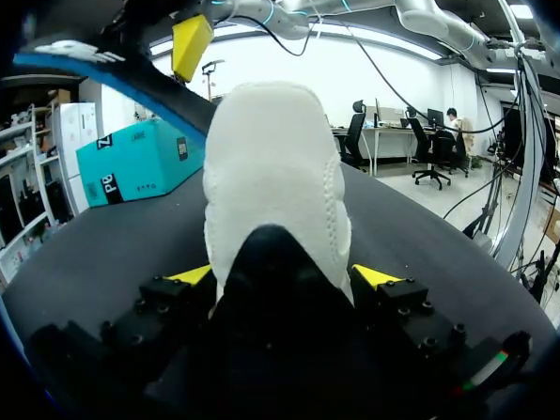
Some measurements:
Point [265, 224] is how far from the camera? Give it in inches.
2.6
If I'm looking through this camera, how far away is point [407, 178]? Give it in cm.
259.0
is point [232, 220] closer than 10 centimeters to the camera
Yes.
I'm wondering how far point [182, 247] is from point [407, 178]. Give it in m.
3.217
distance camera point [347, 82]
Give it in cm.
265.3
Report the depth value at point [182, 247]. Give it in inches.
7.3
